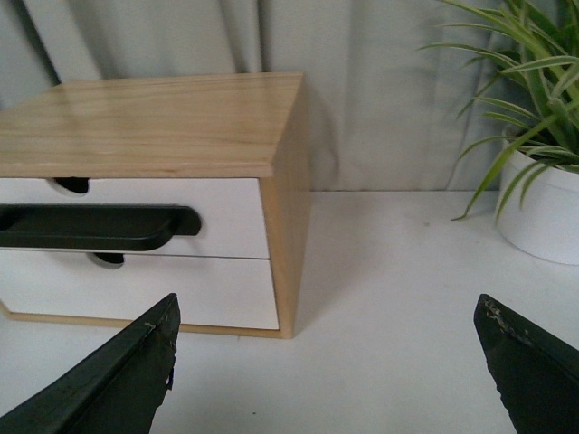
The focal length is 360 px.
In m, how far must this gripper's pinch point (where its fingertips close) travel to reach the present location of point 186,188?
0.206

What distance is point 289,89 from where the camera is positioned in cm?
41.0

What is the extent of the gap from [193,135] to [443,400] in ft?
1.072

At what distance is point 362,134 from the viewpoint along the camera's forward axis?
1.776ft

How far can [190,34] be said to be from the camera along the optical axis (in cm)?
46.5

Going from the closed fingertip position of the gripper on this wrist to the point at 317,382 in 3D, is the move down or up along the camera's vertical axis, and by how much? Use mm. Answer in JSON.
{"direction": "down", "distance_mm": 133}

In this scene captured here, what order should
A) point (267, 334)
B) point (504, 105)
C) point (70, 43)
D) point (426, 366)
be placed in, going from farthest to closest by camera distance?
point (70, 43) → point (504, 105) → point (267, 334) → point (426, 366)

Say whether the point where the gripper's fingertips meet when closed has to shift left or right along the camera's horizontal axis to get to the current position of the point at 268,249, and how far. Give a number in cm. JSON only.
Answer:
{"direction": "left", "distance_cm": 2.6}

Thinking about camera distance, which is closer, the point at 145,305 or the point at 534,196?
the point at 145,305

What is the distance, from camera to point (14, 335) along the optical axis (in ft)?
1.360

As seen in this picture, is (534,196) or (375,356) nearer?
(375,356)

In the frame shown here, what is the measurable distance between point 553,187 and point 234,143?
35.0 centimetres

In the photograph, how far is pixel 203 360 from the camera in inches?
14.65

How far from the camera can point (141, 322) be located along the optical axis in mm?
85

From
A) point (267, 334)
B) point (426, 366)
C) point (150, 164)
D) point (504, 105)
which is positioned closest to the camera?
point (150, 164)

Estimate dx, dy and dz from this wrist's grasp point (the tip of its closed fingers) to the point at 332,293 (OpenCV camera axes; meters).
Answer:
(0.044, 0.065, 0.338)

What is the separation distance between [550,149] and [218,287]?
1.174 feet

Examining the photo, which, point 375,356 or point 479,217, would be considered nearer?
point 375,356

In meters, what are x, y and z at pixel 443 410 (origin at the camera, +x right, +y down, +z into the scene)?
(0.137, 0.168, 0.317)

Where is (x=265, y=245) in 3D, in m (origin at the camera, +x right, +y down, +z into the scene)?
(-0.020, 0.020, 0.303)

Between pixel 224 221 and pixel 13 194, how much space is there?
0.618ft

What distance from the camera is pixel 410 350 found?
368 millimetres

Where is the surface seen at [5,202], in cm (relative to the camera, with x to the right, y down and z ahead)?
(-25.0, -1.6, 31.5)

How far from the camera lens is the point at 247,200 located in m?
0.278

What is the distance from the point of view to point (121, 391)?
7.4 cm

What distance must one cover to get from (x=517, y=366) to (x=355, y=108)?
47.8 centimetres

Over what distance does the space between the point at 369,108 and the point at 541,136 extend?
214 millimetres
